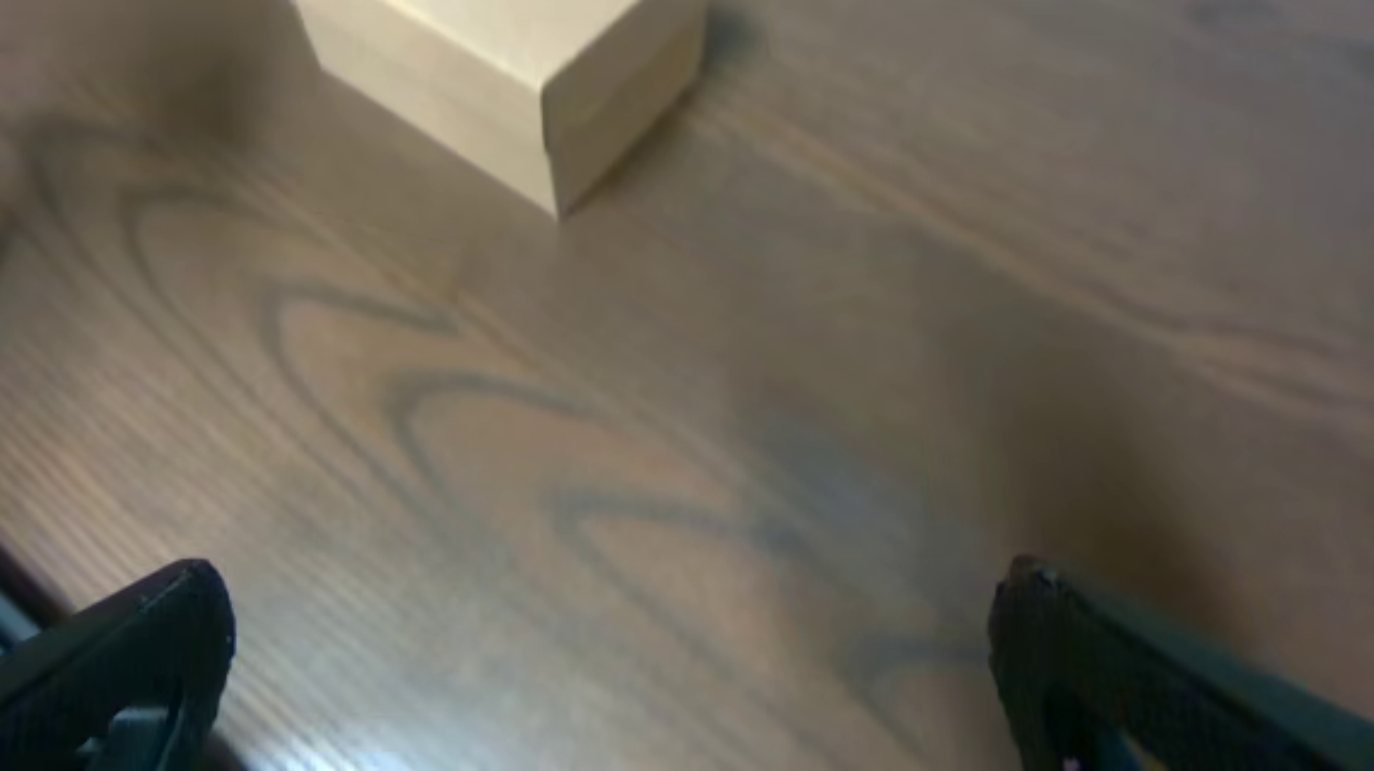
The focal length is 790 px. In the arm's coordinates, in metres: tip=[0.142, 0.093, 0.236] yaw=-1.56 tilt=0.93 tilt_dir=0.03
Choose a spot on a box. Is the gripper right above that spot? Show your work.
Box: at (502, 15)
Spot straight below the gripper: (625, 715)
Offset right in the image: about -0.053 m
Offset up in the image: about 0.279 m
Image right, in the arm's axes = (cos(yaw), sin(yaw)) = (cos(-1.56), sin(-1.56)) = (0.011, -1.000)
Image up, in the arm's axes = (-sin(yaw), cos(yaw)) = (1.000, 0.011)
Move = offset right * image right + offset up * image up = -0.053 * (0.011, -1.000) + 0.279 * (1.000, 0.011) = (0.278, 0.056) m
New position = tip + move = (0.142, 0.093) + (0.278, 0.056) = (0.420, 0.149) m
Distance to move = sqrt(0.278^2 + 0.056^2) = 0.284 m
Lined up (within 0.02 m)? 0.284 >= 0.02, so no
